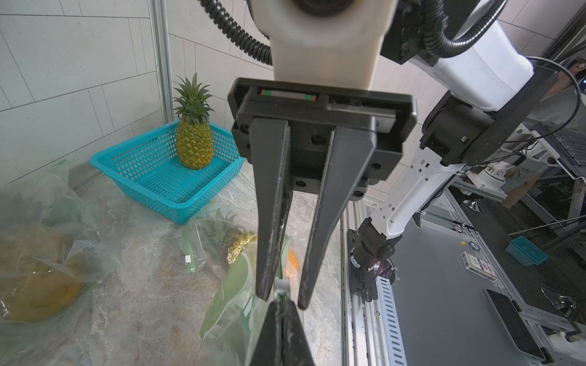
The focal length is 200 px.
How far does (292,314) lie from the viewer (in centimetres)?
8.1

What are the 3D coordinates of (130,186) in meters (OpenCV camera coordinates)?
(-0.324, -0.010, 0.431)

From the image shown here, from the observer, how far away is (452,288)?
0.595 m

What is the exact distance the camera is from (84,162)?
524 mm

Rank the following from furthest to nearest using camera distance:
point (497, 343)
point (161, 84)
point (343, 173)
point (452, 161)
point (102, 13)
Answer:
point (161, 84)
point (497, 343)
point (102, 13)
point (452, 161)
point (343, 173)

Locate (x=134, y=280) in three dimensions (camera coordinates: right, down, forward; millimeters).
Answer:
(-293, 162, 399)

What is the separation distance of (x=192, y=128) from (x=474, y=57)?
584mm

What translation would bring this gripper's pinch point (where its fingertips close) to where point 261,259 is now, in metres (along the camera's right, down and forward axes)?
(-0.011, -0.020, 0.001)

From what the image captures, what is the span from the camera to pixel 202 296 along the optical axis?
41.1 cm

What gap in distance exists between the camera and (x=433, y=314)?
0.519 m

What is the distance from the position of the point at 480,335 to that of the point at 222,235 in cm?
67.9

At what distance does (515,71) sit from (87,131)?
0.805 metres

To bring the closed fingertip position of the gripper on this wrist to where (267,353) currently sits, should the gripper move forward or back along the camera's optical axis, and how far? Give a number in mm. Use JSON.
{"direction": "back", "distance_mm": 32}

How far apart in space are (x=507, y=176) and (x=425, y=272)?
1.006m

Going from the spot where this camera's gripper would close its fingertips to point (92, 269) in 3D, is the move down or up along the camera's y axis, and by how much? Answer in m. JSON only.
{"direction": "down", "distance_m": 0.071}

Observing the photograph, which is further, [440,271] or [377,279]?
[440,271]

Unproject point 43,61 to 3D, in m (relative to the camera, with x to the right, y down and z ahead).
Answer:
(-0.461, -0.235, 0.392)

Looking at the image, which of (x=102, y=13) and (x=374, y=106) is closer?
(x=374, y=106)

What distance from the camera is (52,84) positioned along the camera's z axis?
1.361 ft

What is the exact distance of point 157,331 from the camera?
354 millimetres

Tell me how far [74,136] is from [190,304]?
0.462 metres

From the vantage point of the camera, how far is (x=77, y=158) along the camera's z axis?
505mm

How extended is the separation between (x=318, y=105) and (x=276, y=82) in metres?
0.029

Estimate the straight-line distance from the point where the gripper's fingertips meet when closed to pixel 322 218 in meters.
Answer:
0.042

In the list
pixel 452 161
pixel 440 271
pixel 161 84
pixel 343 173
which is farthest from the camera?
pixel 161 84

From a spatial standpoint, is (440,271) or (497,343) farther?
(440,271)

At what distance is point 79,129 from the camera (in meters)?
0.490
